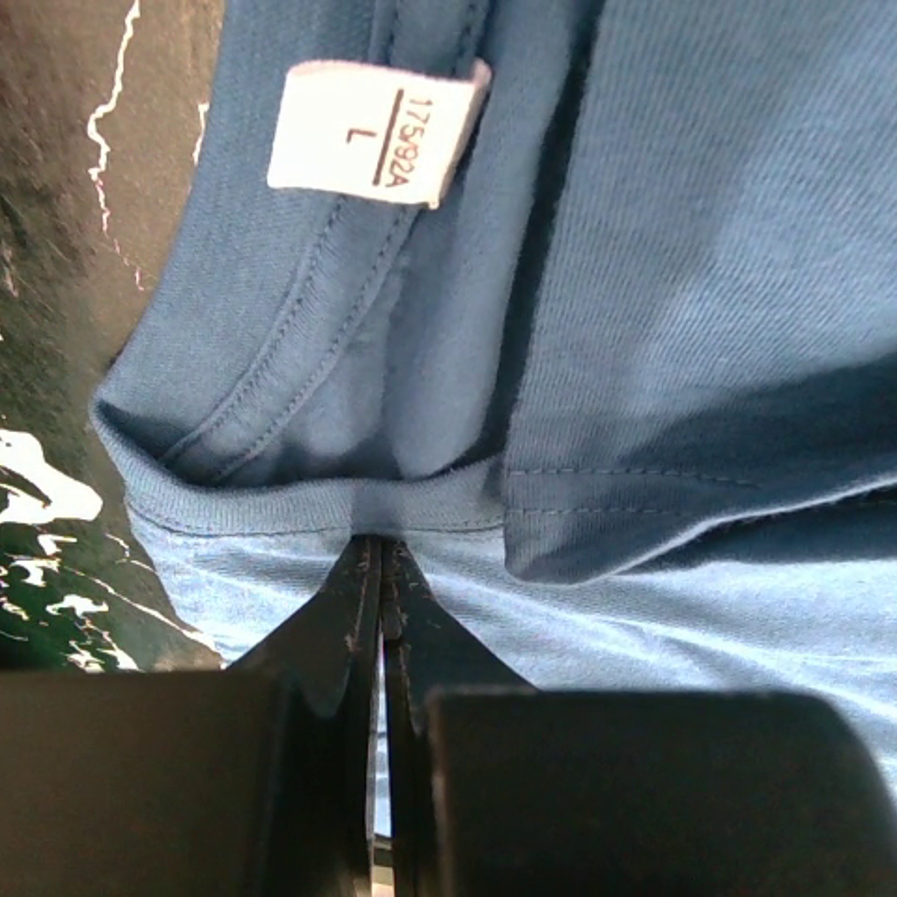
Horizontal centring requires the blue cloth at (656, 391) to move toward the left.
If the robot picked up the blue cloth at (656, 391), it would carry it to the white size label by moving it to the left in the frame.
The way the white size label must go, vertically in the frame, to land at the blue cloth at (656, 391) is down.
